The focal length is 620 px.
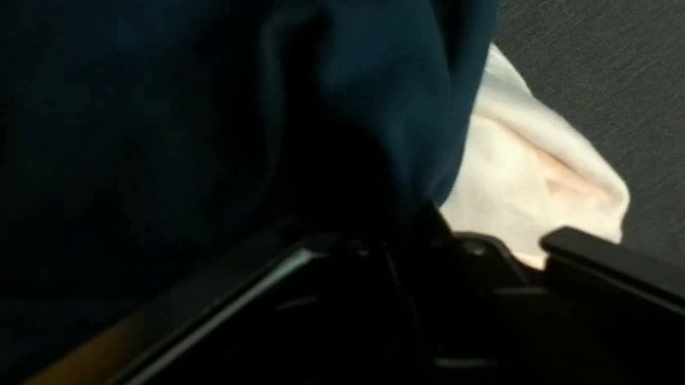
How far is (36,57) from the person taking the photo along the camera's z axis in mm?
146

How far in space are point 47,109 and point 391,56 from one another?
0.085 m

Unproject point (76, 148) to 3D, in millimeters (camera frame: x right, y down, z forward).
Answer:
(-67, -11, 149)

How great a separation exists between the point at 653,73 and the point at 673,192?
0.831 ft

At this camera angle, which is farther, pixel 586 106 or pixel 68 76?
pixel 586 106

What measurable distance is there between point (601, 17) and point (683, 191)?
0.401 metres

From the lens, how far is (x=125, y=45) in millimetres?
148

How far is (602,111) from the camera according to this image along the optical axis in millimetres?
1141

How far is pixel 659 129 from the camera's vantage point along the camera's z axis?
1177 millimetres

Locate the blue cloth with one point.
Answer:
[161,84]

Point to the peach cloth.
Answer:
[529,171]

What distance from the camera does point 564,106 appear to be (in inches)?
44.31

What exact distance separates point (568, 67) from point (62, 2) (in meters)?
1.063

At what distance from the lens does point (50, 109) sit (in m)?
0.147

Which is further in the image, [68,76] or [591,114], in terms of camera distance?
[591,114]

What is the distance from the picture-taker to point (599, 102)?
3.717 ft

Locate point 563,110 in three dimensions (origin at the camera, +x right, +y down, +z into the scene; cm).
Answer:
(38.5, -14.6, 112.9)

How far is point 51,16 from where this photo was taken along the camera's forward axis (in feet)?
0.473

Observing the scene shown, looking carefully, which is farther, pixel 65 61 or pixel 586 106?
pixel 586 106
